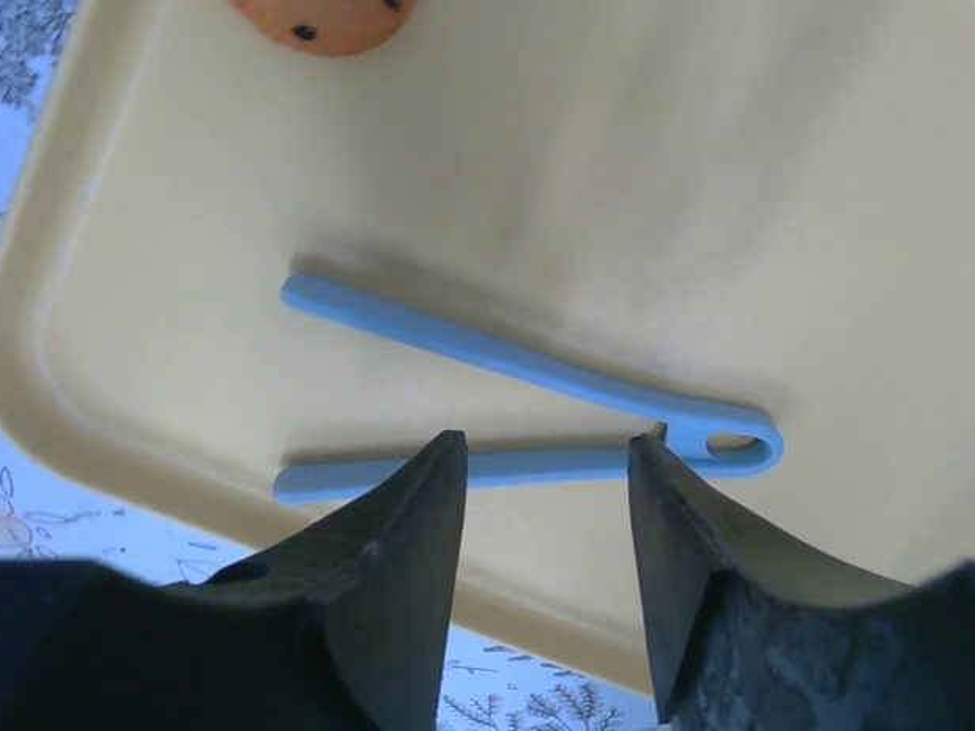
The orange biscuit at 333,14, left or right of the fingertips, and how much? Left: 4.2 centimetres.
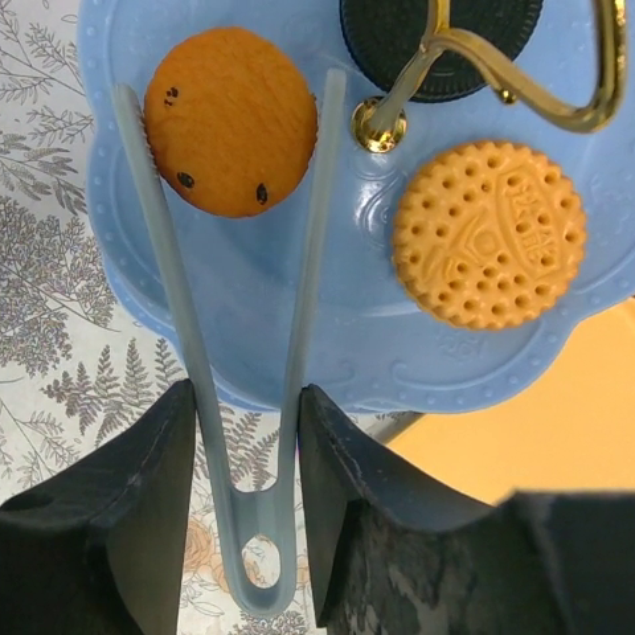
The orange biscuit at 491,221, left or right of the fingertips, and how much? Right: 6.0 centimetres.
